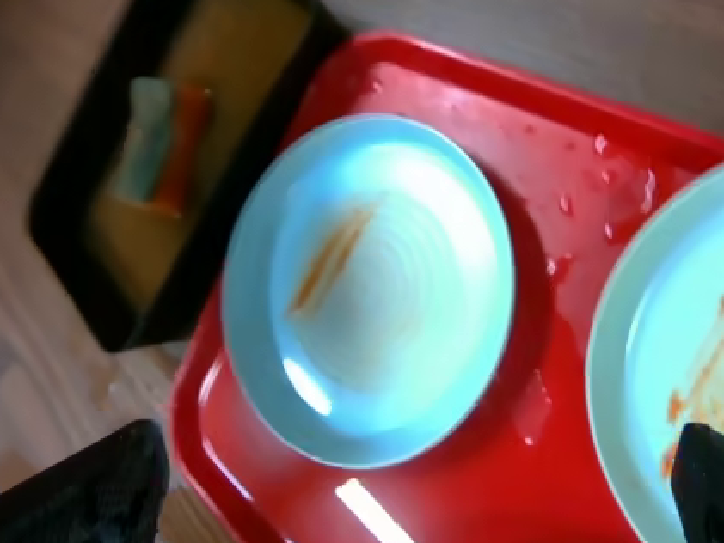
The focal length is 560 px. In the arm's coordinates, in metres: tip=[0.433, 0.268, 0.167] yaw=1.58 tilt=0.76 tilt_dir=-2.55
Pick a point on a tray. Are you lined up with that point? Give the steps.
Tray: pixel (563, 437)
Spot straight below the gripper: (593, 391)
Offset right in the picture ≈ -0.019 m
Offset up in the picture ≈ -0.022 m
Picture right, in the arm's axes = (cos(yaw), sin(yaw)) = (cos(1.58), sin(1.58)) = (-0.009, 1.000)
Picture up, in the arm's axes = (-sin(yaw), cos(yaw)) = (-1.000, -0.009)
Move = offset right × picture right + offset up × picture up = -0.019 × (-0.009, 1.000) + (-0.022) × (-1.000, -0.009) = (0.022, -0.019) m
New position = tip + move = (0.433, 0.268) + (0.022, -0.019) = (0.455, 0.249) m
Length of the move = √(0.022² + (-0.019)²) = 0.029 m
Lined up (within 0.02 m)? 0.029 ≥ 0.02, so no
